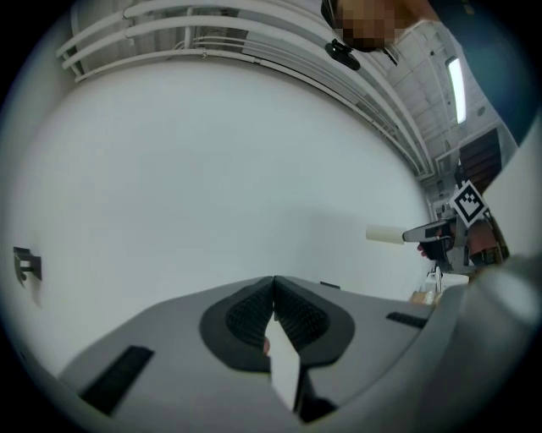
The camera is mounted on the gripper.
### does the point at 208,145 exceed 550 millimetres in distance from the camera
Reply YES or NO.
NO

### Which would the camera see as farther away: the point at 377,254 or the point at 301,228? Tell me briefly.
The point at 377,254 sits farther back.

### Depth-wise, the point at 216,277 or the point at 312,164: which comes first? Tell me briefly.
I'd say the point at 216,277.

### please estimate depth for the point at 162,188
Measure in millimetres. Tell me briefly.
281 millimetres.

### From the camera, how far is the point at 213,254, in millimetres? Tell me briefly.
295 millimetres.

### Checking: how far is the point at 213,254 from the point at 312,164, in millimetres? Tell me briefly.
Roughly 491 millimetres.

